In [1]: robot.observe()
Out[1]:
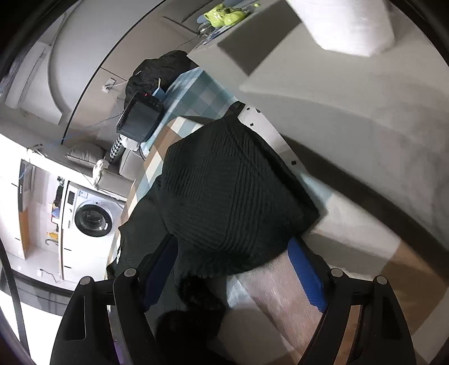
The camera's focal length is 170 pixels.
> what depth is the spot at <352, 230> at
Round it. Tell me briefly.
It's about 0.12 metres away.
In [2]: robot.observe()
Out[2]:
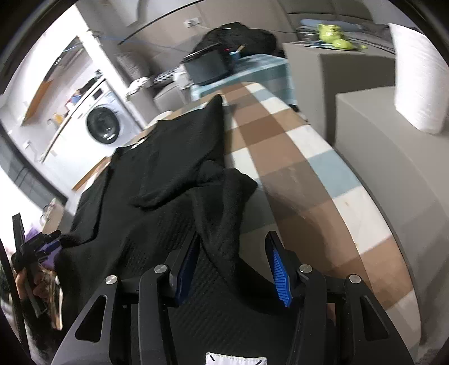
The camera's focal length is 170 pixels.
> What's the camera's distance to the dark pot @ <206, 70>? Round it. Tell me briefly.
It's roughly 0.85 metres from the lens.
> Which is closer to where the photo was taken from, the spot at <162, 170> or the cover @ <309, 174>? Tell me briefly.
the cover @ <309, 174>
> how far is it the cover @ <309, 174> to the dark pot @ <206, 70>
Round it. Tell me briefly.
Close to 1.00 metres.
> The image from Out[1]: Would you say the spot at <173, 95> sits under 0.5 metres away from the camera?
Nope
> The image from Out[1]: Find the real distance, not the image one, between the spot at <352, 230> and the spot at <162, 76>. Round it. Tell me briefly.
Estimated: 1.61 metres.
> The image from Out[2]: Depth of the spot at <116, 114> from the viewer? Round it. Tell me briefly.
Looks like 1.57 metres.
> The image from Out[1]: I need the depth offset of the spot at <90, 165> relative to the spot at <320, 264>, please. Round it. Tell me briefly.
About 1.44 metres further away.
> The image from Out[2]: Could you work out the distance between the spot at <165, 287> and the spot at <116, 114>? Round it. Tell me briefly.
2.23 metres
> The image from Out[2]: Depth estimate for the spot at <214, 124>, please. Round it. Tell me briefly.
Roughly 0.30 metres from the viewpoint.
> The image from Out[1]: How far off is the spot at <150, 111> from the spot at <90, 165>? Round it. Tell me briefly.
Somewhere around 1.37 metres.
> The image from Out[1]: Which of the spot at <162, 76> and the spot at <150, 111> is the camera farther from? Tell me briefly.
That would be the spot at <162, 76>.
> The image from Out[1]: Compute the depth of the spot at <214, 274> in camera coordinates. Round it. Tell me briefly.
That's 0.15 metres.
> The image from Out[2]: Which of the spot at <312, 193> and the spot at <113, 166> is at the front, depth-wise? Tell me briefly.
The spot at <312, 193>, it seems.
